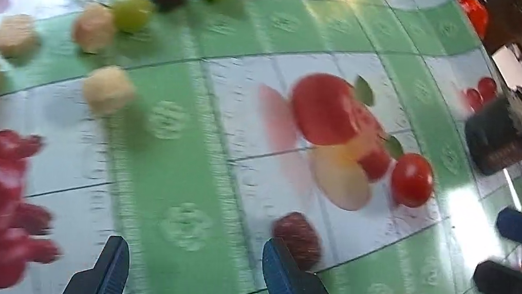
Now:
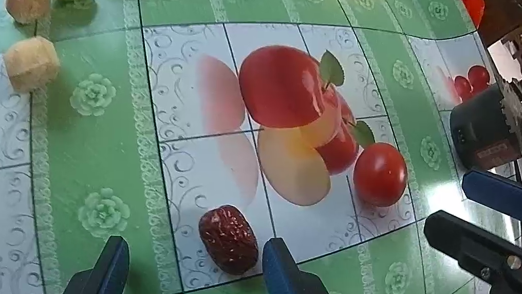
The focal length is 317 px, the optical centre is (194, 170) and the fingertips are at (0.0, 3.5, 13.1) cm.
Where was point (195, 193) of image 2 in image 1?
[264, 204]
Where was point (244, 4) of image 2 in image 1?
[286, 36]
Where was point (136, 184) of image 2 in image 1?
[212, 197]
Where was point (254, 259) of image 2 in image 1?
[319, 257]
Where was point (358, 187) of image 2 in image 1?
[394, 192]
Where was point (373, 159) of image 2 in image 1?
[405, 168]
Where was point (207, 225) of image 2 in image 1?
[280, 229]
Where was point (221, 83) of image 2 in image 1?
[276, 108]
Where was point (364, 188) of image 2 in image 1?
[399, 193]
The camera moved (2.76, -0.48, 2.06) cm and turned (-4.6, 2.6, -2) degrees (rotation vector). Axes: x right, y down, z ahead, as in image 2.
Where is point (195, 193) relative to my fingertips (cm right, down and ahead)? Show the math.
Match in image 1: (264, 204)
Lens distortion: small
Corrected for the turn = (264, 204) rotated by (4.6, -2.6, 2) degrees = (248, 180)
Parallax in x = 248 - 195 = 53 px
Pixels from centre = 248 - 194 = 54 px
Depth = (focal length * move right - pixels from centre * move ahead) / parallax = (317 * 2.76 - 54 * 2.06) / 53 = (874.92 - 111.24) / 53 = 763.68 / 53 = 14.4 cm
Right of the camera = (x - centre x) * depth / focal length = (195 - 194) * 14.4 / 317 = 0.0 cm
Down from the camera = (y - centre y) * depth / focal length = (193 - 170) * 14.4 / 317 = 1.0 cm
Offset = (right, down, depth) - fingertips = (0.0, 1.0, 14.4) - (0.0, 3.5, 13.1) = (0.0, -2.5, 1.3) cm
Between the fingers? no
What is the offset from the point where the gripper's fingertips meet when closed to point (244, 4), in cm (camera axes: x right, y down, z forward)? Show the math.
Match in image 1: (286, 36)
Lens distortion: too large to triangulate
Depth ~ 17.5 cm
Right of the camera ~ 3.1 cm
Down from the camera ~ -10.2 cm
Offset = (right, down, depth) - fingertips = (3.1, -10.2, 17.5) - (0.0, 3.5, 13.1) = (3.1, -13.7, 4.4) cm
Between the fingers? no
